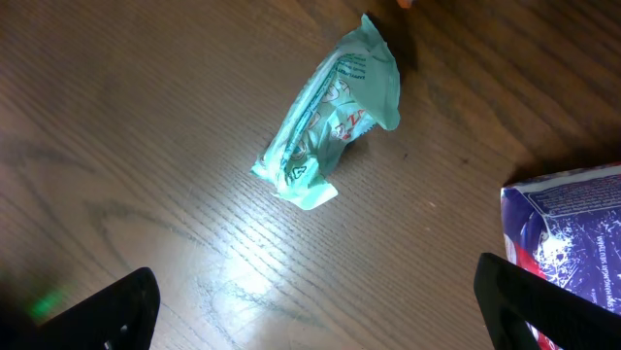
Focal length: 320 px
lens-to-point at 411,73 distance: 20.1 centimetres
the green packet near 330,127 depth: 18.9 centimetres
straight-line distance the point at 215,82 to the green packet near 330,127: 9.4 centimetres
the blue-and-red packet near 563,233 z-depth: 15.5 centimetres
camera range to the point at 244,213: 24.2 centimetres
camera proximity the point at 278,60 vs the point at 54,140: The point at 278,60
